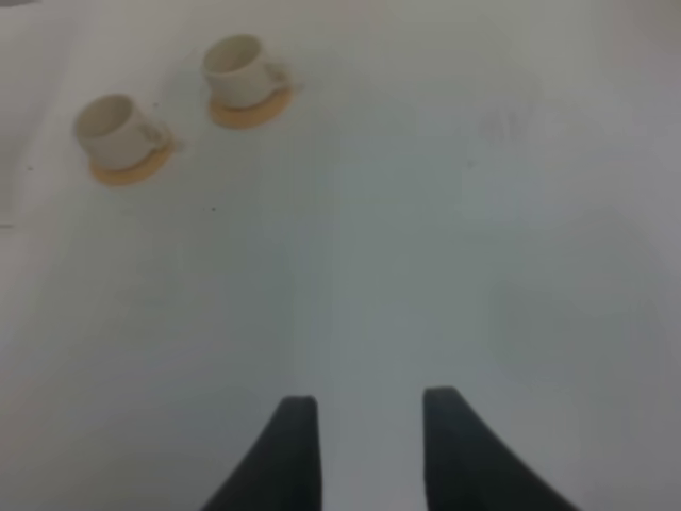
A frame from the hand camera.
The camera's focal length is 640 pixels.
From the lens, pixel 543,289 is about 359 millimetres away.
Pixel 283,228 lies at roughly 433 millimetres from the camera.
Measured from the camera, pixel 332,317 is 380 millimetres away.
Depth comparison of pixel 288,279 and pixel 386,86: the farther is pixel 386,86.
